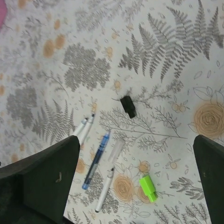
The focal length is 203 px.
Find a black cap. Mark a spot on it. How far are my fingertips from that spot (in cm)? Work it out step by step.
Where the fingertips would meet: pixel (136, 139), depth ≈ 14.9 cm
Black cap: pixel (128, 106), depth ≈ 29.7 cm
Forward = object depth − fingertip depth = 29.7 − 14.9 = 14.8 cm
Right of the fingertips ≈ -1.3 cm
Down from the fingertips ≈ -3.0 cm
Distance = √(forward² + right² + down²) = √(14.8² + (-1.3)² + (-3.0)²) = 15.2 cm
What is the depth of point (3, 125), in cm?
55.6
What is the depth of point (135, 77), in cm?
30.2
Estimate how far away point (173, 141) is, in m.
0.268
